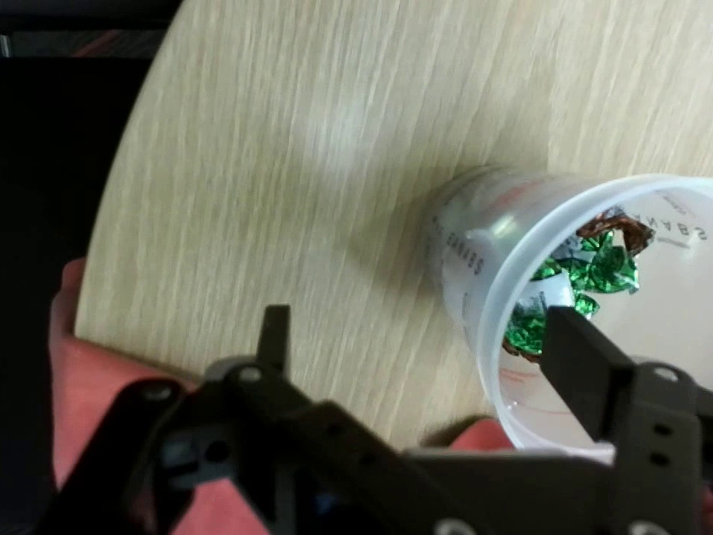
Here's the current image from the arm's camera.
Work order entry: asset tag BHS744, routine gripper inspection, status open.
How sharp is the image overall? Somewhat soft and slightly blurry.
Ranking the surface at (140, 504) and the round translucent plastic cup at pixel (668, 313) by distance from the camera, which comes out farther? The round translucent plastic cup at pixel (668, 313).
How far is the surface at (709, 94) from where the picture was taken? Give it in cm. No need to be exact. Write numbers in words. Twenty-six centimetres.
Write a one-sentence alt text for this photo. A black gripper reaches over a translucent plastic cup holding shiny wrapped items.
closer one? the surface at (454, 386) / the surface at (359, 448) The surface at (359, 448).
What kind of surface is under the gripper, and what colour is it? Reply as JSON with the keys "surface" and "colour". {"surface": "wood-grain tabletop", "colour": "light beige"}
How much more depth does the surface at (21, 356) have than the surface at (573, 361)? Give it in cm. No need to be exact. Write numbers in words. Thirty-four centimetres.
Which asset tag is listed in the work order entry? The asset tag listed is BHS744.
